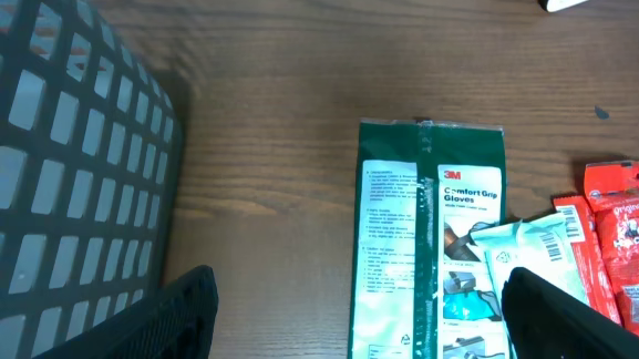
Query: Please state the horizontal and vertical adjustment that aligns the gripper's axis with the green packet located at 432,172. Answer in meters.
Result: 0.070 meters to the right, 0.085 meters down.
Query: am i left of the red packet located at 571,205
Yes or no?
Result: Yes.
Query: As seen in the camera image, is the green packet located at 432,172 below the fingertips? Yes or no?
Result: No.
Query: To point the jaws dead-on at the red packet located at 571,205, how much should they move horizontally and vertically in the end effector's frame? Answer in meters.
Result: 0.194 meters to the right, 0.107 meters down.
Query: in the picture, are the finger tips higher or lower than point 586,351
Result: Higher.
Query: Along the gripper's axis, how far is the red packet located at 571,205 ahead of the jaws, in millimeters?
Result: Around 201 millimeters.
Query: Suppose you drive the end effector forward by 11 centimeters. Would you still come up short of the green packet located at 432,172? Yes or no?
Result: Yes.
